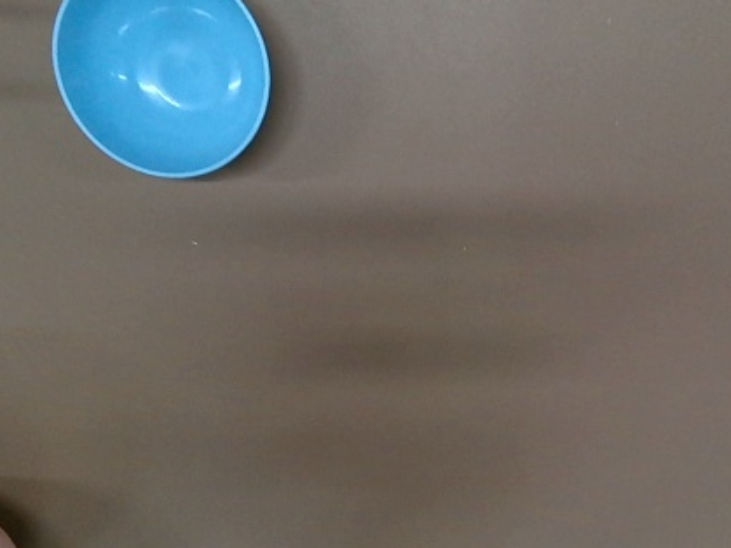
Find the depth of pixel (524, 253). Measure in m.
0.52 meters
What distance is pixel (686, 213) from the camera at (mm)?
499 millimeters
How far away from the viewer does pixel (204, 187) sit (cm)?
52 centimeters
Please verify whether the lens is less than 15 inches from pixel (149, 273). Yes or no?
no
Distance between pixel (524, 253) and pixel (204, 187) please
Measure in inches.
10 inches
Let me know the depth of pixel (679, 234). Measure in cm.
50 centimeters
